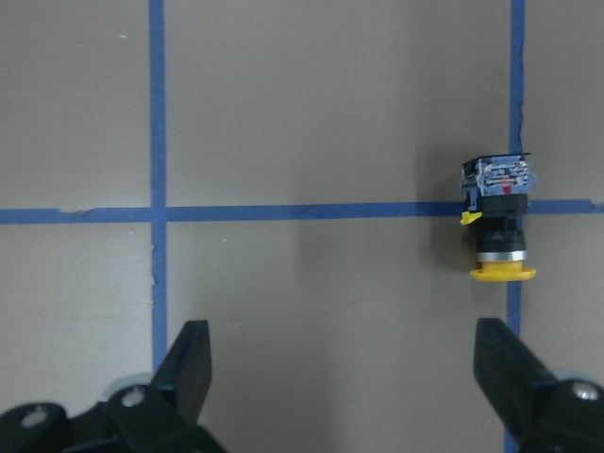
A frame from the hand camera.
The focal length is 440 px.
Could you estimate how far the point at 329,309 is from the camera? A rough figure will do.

Estimated at 30 centimetres.

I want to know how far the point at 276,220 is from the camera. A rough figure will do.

Its depth is about 29 centimetres.

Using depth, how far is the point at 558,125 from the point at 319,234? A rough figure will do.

I'd say 18 centimetres.

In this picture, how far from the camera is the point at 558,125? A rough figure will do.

It's about 30 centimetres away.

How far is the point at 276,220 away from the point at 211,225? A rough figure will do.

I get 4 centimetres.

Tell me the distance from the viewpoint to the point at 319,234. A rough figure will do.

Looks like 30 centimetres.

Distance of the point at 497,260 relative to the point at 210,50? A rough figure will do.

Approximately 23 centimetres.

